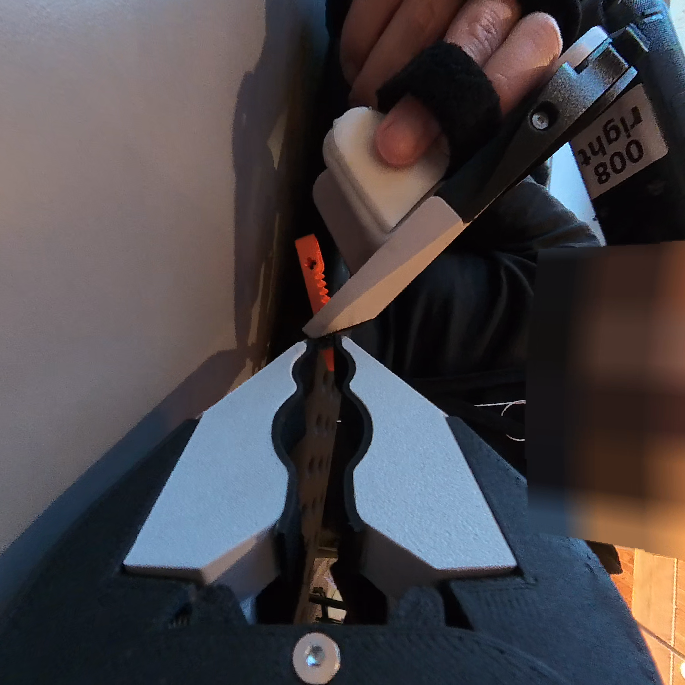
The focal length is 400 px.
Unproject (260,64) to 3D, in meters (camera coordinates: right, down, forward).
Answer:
(-0.028, -0.094, 0.146)

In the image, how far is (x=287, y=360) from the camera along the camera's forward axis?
11.7cm

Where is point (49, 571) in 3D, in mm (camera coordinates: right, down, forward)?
(-47, 37, 59)

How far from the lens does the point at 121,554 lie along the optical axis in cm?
6.2

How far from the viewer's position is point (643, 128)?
0.17 meters

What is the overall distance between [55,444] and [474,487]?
0.265 feet

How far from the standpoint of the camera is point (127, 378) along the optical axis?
0.299ft

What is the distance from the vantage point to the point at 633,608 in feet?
13.52

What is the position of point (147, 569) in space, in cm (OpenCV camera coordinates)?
(-3.1, 3.7, 6.0)

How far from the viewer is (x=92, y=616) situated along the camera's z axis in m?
0.05

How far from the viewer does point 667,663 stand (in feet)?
12.21

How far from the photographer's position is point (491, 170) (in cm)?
13.7

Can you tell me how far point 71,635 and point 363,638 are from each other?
0.134 feet

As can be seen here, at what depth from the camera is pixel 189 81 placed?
10.7cm
